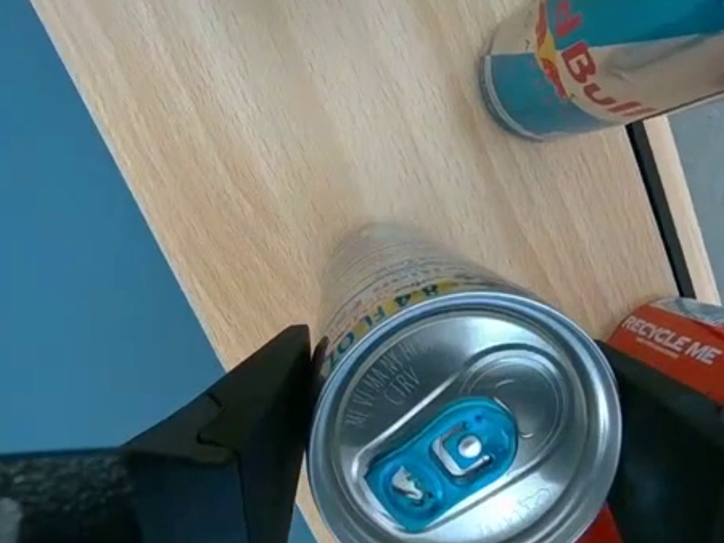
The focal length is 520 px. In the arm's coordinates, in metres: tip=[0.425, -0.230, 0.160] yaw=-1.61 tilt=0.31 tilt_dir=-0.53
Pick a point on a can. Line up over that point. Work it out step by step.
Can: pixel (464, 445)
Going straight down, the gripper lands at: (453, 361)
Gap right in the picture ≈ -0.006 m, ignoring height (the point only appears right of the landing spot because of the viewpoint)
Gap up in the picture ≈ -0.006 m
Picture right, in the arm's axes = (cos(yaw), sin(yaw)) = (cos(-1.61), sin(-1.61)) = (-0.039, -0.999)
Picture up, in the arm's axes = (-sin(yaw), cos(yaw)) = (0.999, -0.039)
Move = gap right × picture right + gap up × picture up = -0.006 × (-0.039, -0.999) + (-0.006) × (0.999, -0.039) = (-0.006, 0.006) m
Goal = tip + move = (0.425, -0.230) + (-0.006, 0.006) = (0.419, -0.224) m
Length of the move = √((-0.006)² + 0.006²) = 0.008 m
Lined up before moving (within 0.02 m)? 0.008 < 0.02, so yes
